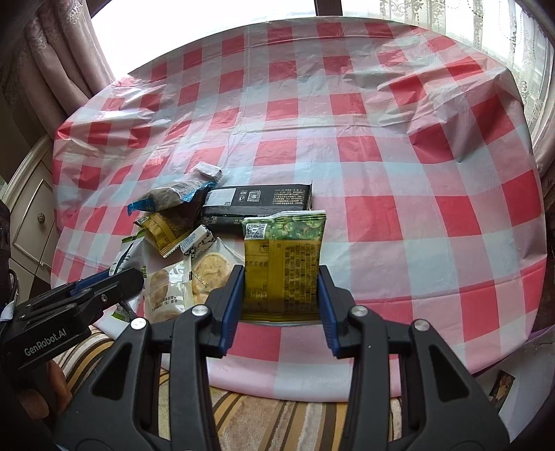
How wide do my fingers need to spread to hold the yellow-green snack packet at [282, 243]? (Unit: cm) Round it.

around 4 cm

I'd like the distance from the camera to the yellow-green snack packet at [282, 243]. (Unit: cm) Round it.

around 12 cm

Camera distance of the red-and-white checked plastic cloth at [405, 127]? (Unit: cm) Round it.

around 26 cm

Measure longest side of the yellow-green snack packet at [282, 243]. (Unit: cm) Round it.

around 6 cm

